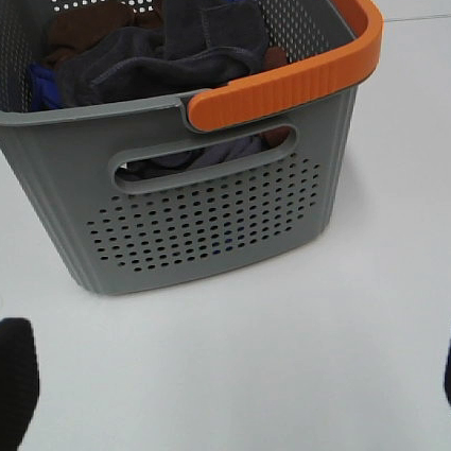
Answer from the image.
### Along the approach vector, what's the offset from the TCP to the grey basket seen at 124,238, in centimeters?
Roughly 23.8cm.

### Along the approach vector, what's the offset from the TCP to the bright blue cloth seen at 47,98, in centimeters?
Roughly 40.8cm.

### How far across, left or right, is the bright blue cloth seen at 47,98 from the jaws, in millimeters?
Left 179mm.

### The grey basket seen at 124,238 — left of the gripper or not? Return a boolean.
True

